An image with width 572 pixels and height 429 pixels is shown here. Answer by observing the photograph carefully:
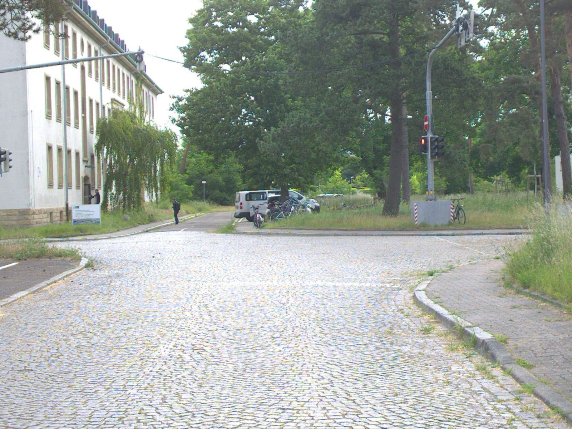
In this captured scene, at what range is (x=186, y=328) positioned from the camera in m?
14.0

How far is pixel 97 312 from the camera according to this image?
53.6ft

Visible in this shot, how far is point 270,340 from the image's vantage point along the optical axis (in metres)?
12.7

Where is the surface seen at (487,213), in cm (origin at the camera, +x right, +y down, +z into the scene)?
(856, -3, 5188)

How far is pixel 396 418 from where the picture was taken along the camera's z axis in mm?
8230

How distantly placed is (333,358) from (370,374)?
4.03 feet

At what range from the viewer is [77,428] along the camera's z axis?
26.6 ft

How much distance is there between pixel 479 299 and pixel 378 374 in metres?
6.33

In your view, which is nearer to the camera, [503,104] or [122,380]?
[122,380]

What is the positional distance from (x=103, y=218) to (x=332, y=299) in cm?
4016

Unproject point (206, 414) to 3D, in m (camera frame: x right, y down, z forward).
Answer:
(-0.54, 1.35, 8.36)

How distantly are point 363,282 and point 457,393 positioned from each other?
37.0 ft

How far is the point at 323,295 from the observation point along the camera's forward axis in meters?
18.2

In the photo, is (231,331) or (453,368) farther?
(231,331)

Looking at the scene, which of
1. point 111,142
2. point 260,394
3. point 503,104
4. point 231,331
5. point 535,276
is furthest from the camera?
point 111,142

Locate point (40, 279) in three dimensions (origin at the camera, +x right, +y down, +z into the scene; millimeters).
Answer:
(-4611, 1206, 23088)

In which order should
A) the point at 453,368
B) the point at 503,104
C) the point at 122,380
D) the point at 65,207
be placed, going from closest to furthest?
the point at 122,380 → the point at 453,368 → the point at 503,104 → the point at 65,207

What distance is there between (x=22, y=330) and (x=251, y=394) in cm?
592

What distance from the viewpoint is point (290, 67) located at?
63.0 m

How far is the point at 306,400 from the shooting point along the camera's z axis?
8992 mm

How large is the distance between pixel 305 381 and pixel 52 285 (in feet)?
42.1

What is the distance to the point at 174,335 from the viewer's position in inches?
519

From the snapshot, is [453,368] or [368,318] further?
[368,318]
